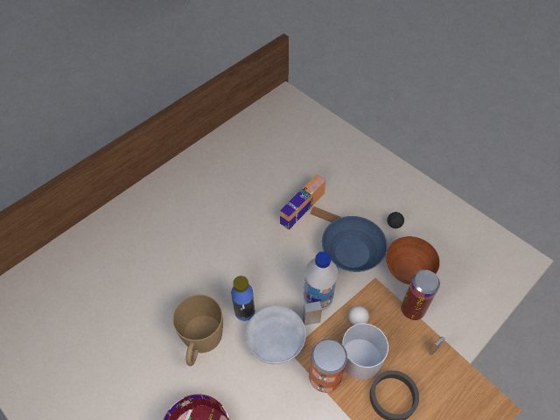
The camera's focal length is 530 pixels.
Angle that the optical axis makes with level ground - 55 degrees
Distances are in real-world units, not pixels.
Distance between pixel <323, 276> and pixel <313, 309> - 8 centimeters
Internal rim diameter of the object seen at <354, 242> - 14 centimeters
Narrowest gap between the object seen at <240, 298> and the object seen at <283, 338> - 1 centimeter
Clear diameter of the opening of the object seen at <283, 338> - 12 centimeters
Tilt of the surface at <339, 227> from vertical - 35 degrees
